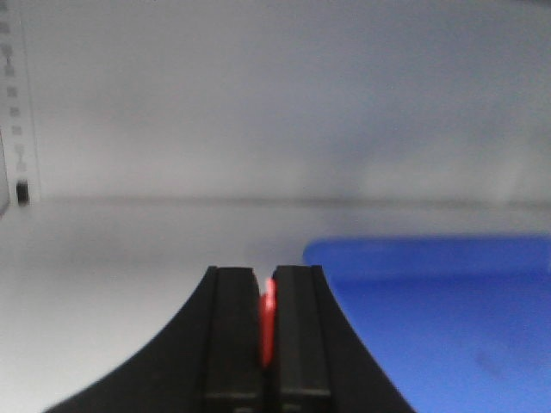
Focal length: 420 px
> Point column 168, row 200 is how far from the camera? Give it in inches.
20.8in
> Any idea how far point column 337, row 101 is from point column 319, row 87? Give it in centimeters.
3.1cm
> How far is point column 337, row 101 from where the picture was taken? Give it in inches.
20.6in
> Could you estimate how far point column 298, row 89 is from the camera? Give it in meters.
0.505m
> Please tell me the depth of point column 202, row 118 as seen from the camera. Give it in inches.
19.5in
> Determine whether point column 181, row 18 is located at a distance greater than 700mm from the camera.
Nope
